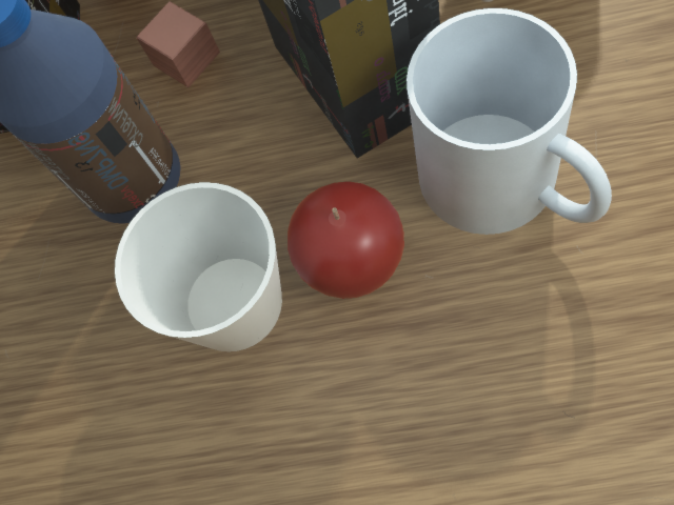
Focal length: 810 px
Operator: Where along the depth axis is the mug near column 497, row 102, counting from the camera? Tell me briefly.
Robot: Maybe 48.7 cm.
Operator: Find the depth of the cube near column 178, row 43. Tell me briefly.
Robot: 52.1 cm or so.
Operator: From the camera, how far is pixel column 422, row 1? Tell me briefly.
Robot: Pixel column 422, row 1 sits about 41.4 cm away.
Operator: Find the depth of the cup near column 201, row 267. Tell me briefly.
Robot: I'd estimate 48.8 cm.
Operator: From the cube near column 178, row 43, how far is the bottle near column 71, row 106? Tell me briefly.
Robot: Estimated: 13.5 cm.
Operator: Is the bottle near column 71, row 106 more than 90 cm from where the picture was taken? (Y/N)
Robot: N
